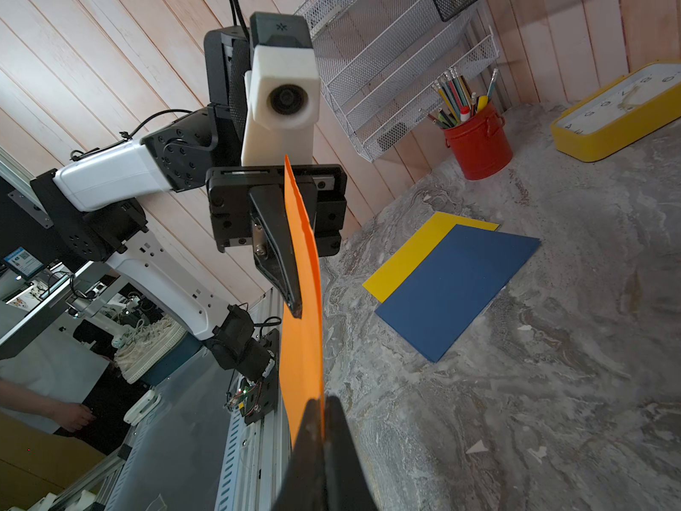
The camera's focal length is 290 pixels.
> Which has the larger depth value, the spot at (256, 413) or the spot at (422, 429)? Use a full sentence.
From the camera's viewpoint, the farther of the spot at (256, 413) and the spot at (422, 429) is the spot at (256, 413).
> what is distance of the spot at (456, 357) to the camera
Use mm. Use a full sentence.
The distance from the camera to the spot at (456, 357) is 357mm.
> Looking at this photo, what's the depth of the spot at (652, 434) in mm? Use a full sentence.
Looking through the camera, the spot at (652, 434) is about 225mm away.
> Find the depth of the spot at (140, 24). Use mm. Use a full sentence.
The range from the camera to the spot at (140, 24) is 579mm.
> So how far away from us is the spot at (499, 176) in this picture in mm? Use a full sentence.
The spot at (499, 176) has a depth from the camera of 549mm.
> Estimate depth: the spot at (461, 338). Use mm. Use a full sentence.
The spot at (461, 338) has a depth from the camera of 371mm.
